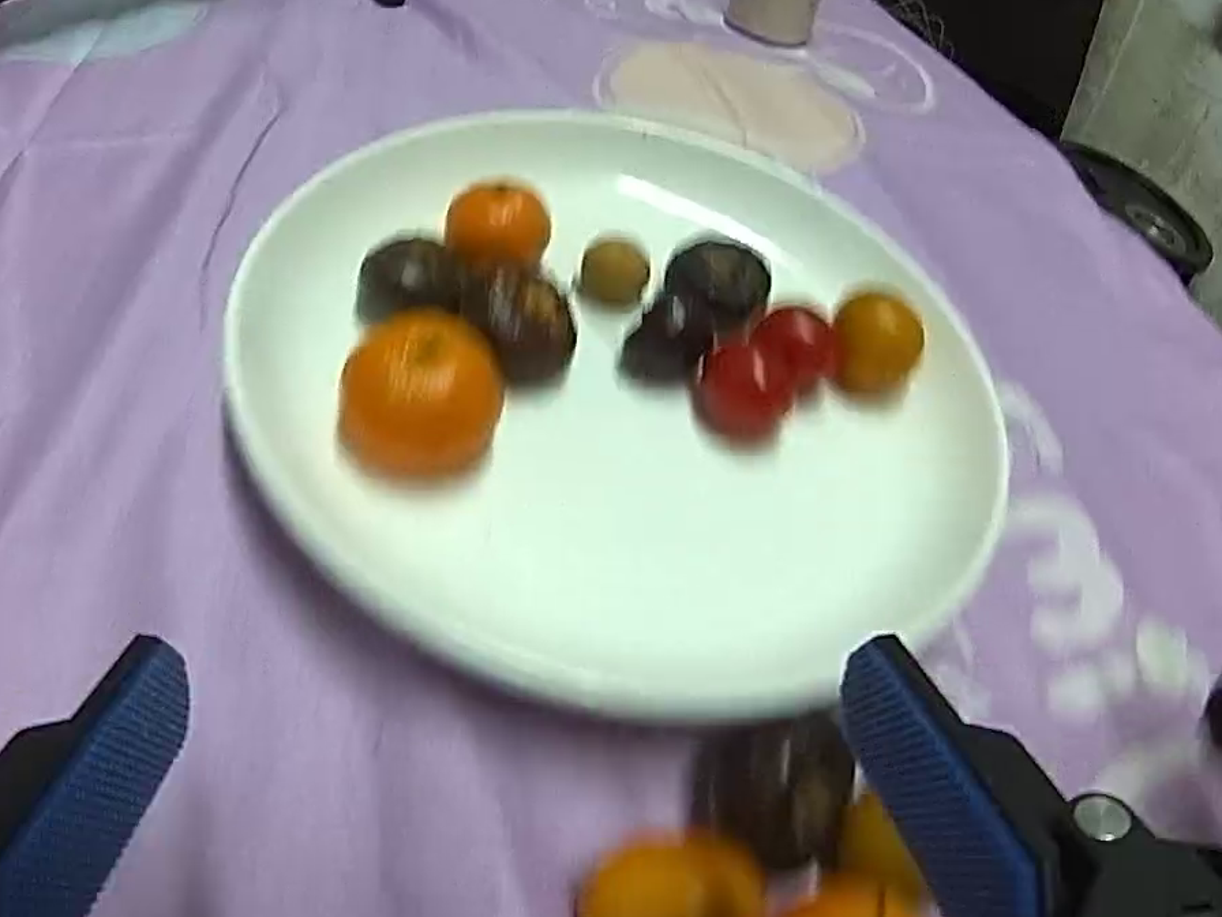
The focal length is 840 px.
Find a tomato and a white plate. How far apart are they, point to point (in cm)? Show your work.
Tomato: at (742, 392), depth ≈ 25.1 cm
White plate: at (629, 564), depth ≈ 23.1 cm
Difference in the image plane ≈ 6.2 cm
Depth difference = 25.1 − 23.1 = 2.0 cm
Distance = √(difference in the image plane² + depth difference²) = √(6.2² + 2.0²) = 6.5 cm
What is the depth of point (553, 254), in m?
0.317
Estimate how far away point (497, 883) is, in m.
0.170
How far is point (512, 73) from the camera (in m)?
0.448
